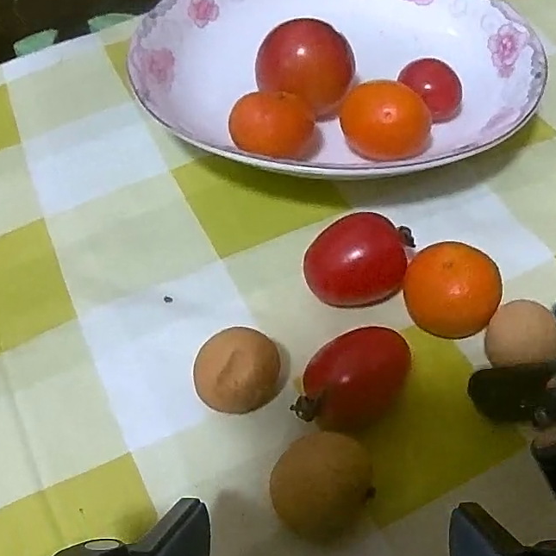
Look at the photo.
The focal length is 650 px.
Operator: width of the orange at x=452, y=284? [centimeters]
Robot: about 3.2 cm
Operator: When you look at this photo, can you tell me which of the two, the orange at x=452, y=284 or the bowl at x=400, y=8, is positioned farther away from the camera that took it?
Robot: the bowl
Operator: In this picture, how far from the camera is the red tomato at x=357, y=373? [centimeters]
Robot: about 18.9 cm
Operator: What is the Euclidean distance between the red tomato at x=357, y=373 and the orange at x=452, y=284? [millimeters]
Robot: about 45 mm
